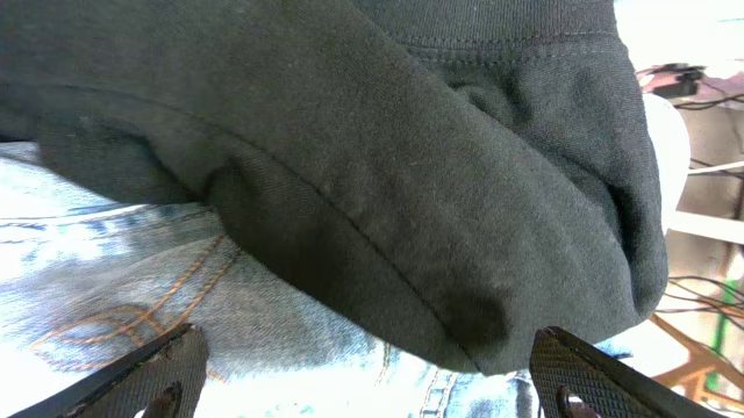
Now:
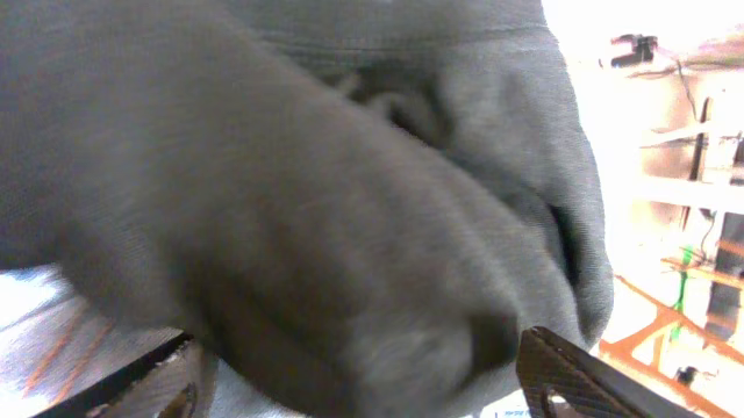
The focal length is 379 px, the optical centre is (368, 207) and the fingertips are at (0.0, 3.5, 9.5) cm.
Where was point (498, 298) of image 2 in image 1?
[563, 262]
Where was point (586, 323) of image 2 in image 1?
[639, 297]
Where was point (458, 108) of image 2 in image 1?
[534, 99]
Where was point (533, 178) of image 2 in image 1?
[599, 160]
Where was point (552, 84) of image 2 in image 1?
[619, 81]
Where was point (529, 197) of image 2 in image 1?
[594, 179]
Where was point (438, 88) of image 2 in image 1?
[517, 82]
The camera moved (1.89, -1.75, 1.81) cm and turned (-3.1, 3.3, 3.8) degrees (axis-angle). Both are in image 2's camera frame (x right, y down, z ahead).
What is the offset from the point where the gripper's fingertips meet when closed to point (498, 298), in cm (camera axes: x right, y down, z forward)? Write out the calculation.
Same point in image 1: (563, 262)
Lens distortion: small
Corrected for the turn = (563, 262) rotated by (3.1, -3.3, -3.8) degrees = (538, 228)
Shift in y = 228 - 298 = -70 px
Pixels from centre = 228 - 207 = 21 px
Depth = (focal length · move down - pixels from centre · move ahead) / shift = (379 · (-1.75) - 21 · 1.81) / (-70) = (-663.25 - 38.01) / (-70) = -701.26 / (-70) = 10.0 cm
Right of the camera = (x - centre x) · depth / focal length = (498 - 368) · 10.0 / 379 = 3.4 cm
Down from the camera = (y - centre y) · depth / focal length = (298 - 207) · 10.0 / 379 = 2.4 cm
From the fingertips = (right, down, depth) - fingertips = (3.4, 2.4, 10.0) - (0.0, 3.5, 9.5) = (3.4, -1.1, 0.5) cm
Would closing now pinch that exact spot? maybe
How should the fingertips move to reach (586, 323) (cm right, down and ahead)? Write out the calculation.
Same point in image 1: (639, 297)
Lens distortion: small
Corrected for the turn = (639, 297) rotated by (3.1, -3.3, -3.8) degrees = (609, 256)
Shift in y = 256 - 323 = -67 px
Pixels from centre = 256 - 207 = 49 px
Depth = (focal length · move down - pixels from centre · move ahead) / shift = (379 · (-1.75) - 49 · 1.81) / (-67) = (-663.25 - 88.69) / (-67) = -751.94 / (-67) = 11.2 cm
Right of the camera = (x - centre x) · depth / focal length = (586 - 368) · 11.2 / 379 = 6.4 cm
Down from the camera = (y - centre y) · depth / focal length = (323 - 207) · 11.2 / 379 = 3.4 cm
From the fingertips = (right, down, depth) - fingertips = (6.4, 3.4, 11.2) - (0.0, 3.5, 9.5) = (6.4, -0.1, 1.7) cm
Would closing now pinch that exact spot? no
